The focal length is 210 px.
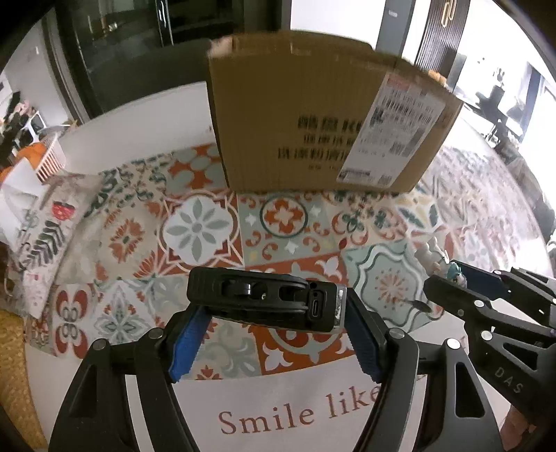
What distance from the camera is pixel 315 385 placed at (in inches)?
5.83

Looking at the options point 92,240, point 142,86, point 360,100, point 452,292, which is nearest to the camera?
point 452,292

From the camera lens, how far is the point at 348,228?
220 mm

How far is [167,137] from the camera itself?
0.296 meters

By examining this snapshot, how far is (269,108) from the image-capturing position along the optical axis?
0.144 m

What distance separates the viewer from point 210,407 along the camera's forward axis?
0.442 feet

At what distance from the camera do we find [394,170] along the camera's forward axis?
0.670 feet

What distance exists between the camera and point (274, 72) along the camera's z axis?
117mm

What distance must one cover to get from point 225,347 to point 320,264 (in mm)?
117

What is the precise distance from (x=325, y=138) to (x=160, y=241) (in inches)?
7.68

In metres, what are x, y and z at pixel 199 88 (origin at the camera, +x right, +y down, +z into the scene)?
(-0.180, -0.351, 0.394)

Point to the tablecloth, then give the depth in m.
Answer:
[195, 226], 0.217 m

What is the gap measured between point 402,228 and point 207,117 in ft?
1.160

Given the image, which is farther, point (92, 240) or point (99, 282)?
point (92, 240)

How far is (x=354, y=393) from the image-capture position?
14.3cm

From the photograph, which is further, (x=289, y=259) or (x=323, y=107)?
(x=289, y=259)

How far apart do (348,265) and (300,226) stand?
63 mm

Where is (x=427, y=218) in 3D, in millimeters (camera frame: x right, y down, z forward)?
(204, -24, 233)
